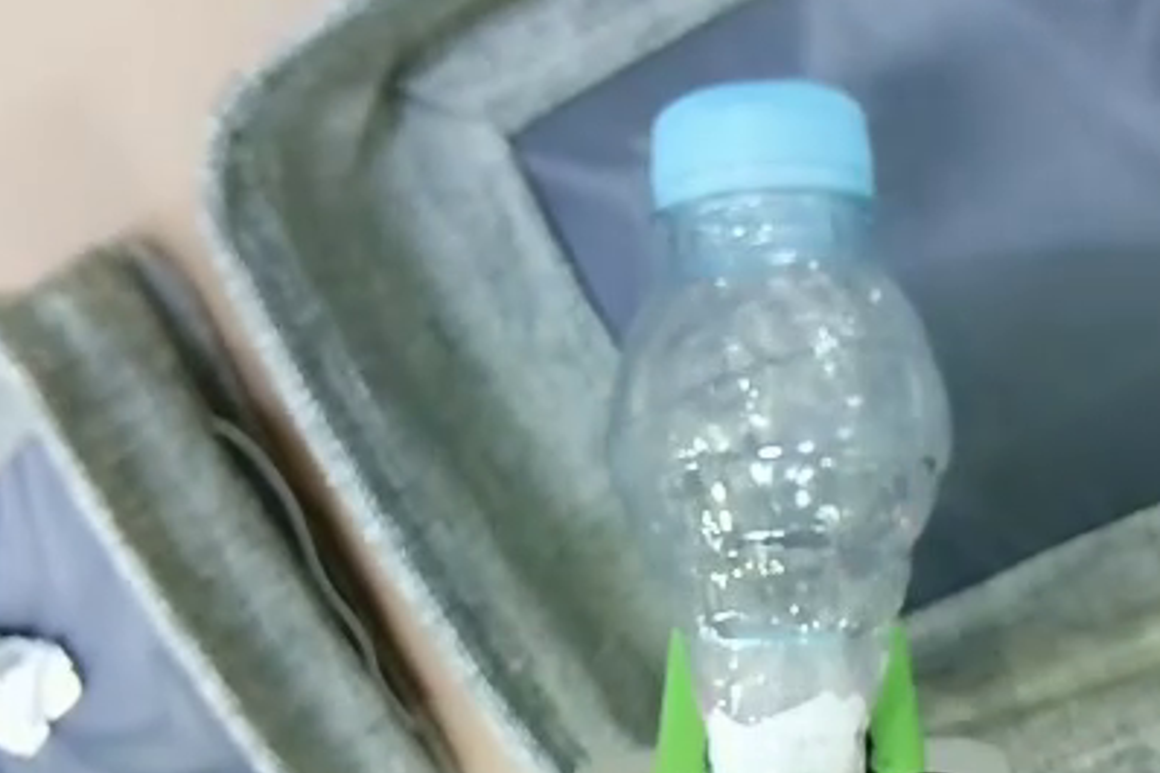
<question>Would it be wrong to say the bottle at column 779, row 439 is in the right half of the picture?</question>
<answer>no</answer>
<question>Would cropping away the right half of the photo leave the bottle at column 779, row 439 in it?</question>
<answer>no</answer>
